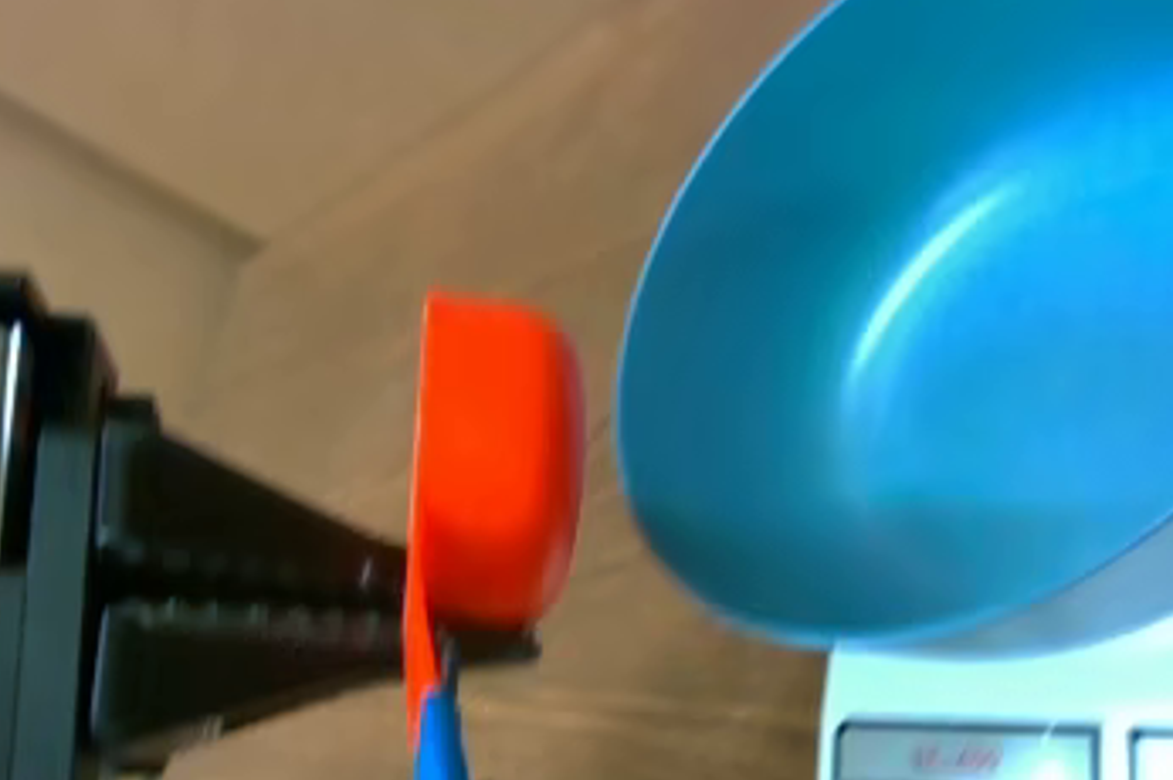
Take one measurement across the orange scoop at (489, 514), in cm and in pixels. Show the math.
Real span ≈ 2.8 cm
Opposite edges: (410, 509), (575, 520)
Apparent span = √((575 - 410)² + (520 - 509)²) = 165 px
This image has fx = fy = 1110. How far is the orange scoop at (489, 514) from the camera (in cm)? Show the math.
Distance = focal length · real span / apparent span = 1110 · 2.8 / 165 = 18.8 cm
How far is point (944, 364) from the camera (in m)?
0.28
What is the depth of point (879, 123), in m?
0.28
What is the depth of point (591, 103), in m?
0.57
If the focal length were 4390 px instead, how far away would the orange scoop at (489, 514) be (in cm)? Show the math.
Distance = focal length · real span / apparent span = 4390 · 2.8 / 165 = 74.5 cm
